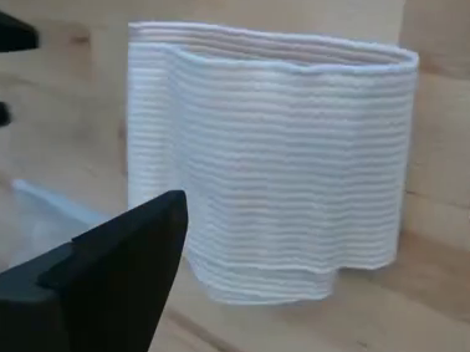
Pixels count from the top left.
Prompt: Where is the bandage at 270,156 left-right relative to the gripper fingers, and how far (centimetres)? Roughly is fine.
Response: 2 cm left

